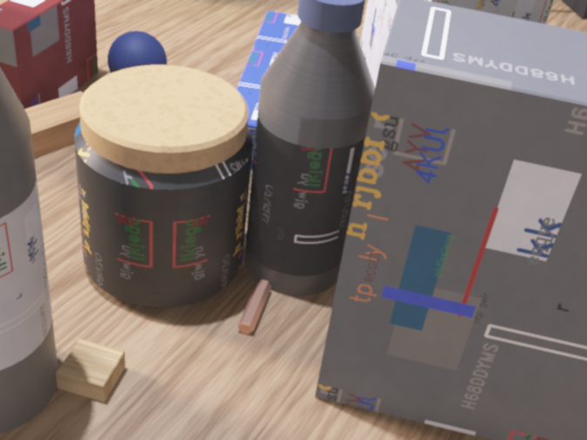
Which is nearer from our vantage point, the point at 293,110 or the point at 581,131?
the point at 581,131

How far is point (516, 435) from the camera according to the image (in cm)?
36.4

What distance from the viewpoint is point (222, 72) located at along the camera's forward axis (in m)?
0.625

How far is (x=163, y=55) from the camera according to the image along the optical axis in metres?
0.573

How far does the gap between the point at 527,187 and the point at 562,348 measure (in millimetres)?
83

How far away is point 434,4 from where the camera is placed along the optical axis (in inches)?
12.32

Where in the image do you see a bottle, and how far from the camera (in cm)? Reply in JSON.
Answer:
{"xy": [308, 150], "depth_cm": 37.4}

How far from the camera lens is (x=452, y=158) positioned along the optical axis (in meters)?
0.284

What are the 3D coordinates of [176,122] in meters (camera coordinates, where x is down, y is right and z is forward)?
(-0.046, -0.055, 0.369)

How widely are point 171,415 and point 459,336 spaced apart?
0.136 metres

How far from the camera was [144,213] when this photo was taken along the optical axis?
0.369 metres

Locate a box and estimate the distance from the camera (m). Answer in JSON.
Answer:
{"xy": [43, 45], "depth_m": 0.522}

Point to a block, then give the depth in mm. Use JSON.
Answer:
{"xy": [91, 370], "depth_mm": 363}

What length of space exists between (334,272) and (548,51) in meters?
0.186

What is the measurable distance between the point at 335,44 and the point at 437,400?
0.170m

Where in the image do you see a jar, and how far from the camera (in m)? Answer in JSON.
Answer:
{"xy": [162, 183], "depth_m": 0.361}

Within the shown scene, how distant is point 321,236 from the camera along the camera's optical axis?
40.9 cm

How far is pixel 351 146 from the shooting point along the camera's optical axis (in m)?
0.379

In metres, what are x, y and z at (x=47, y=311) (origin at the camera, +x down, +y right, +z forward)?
(0.039, -0.104, 0.336)
